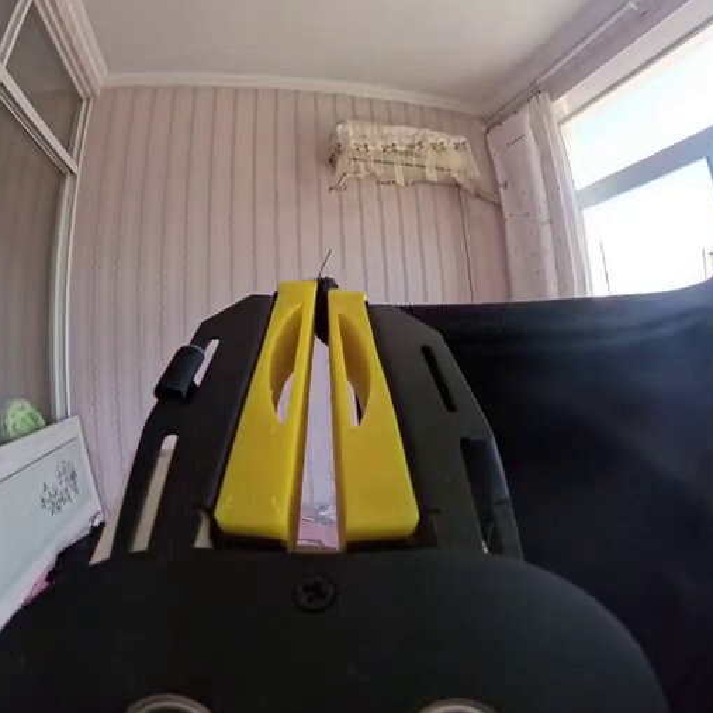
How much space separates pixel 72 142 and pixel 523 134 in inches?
139.43

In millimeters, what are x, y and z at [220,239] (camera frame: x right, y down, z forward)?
(-935, -779, 2513)

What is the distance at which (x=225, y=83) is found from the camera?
239.1cm

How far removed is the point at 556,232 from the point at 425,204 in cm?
106.5

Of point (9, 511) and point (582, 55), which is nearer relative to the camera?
point (9, 511)

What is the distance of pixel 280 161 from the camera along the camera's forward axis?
2612mm

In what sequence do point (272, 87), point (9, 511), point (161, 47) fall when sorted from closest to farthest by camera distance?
point (9, 511), point (161, 47), point (272, 87)

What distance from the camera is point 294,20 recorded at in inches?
72.73

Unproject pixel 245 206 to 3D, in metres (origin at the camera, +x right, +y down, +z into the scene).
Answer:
(-0.779, -1.038, 2.553)

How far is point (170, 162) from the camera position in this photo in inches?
92.99

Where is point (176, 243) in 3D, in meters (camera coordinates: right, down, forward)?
(-1.222, -0.732, 2.422)

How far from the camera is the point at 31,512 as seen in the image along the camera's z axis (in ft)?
4.597

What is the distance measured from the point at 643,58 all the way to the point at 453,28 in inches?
57.52

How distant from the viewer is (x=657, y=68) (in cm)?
185.1

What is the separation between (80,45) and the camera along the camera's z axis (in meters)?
1.515

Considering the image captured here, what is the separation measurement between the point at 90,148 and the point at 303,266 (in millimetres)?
1818

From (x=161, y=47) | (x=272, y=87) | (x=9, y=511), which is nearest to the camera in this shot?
(x=9, y=511)

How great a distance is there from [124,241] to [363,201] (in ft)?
5.811

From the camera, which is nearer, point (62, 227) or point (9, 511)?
point (9, 511)

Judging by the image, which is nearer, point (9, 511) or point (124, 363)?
point (9, 511)

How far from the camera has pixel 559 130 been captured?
259.0 cm

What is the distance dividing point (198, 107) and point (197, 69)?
0.961ft

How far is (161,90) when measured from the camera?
228.5cm
